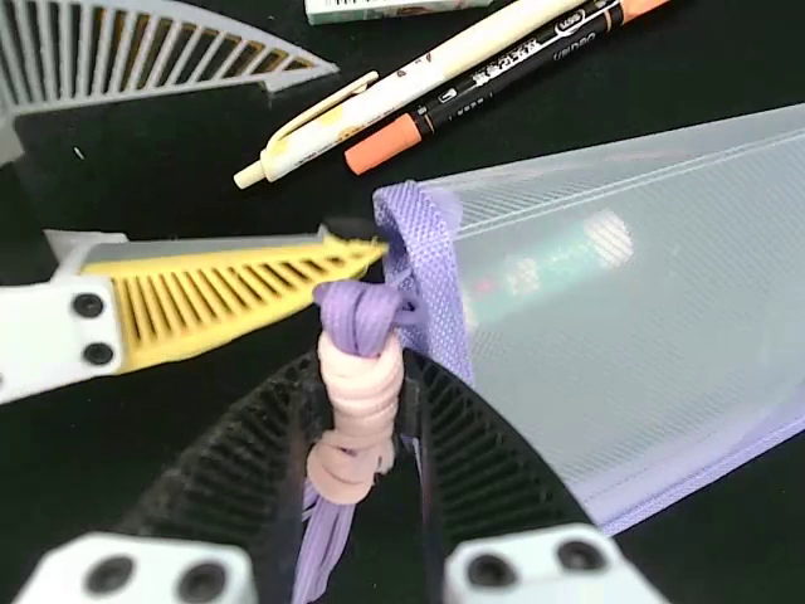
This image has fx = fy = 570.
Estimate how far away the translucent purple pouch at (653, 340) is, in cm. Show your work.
Real size ≈ 15.3 cm
Endpoints: (613, 143), (685, 495)
Size in pixels = √((685 - 613)² + (495 - 143)²) = 359 px
Distance from the camera = focal length · real size / size in pixels = 570 · 15.3 / 359 = 24.3 cm
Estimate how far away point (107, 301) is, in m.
0.125
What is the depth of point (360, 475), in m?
0.132
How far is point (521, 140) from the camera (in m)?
0.208
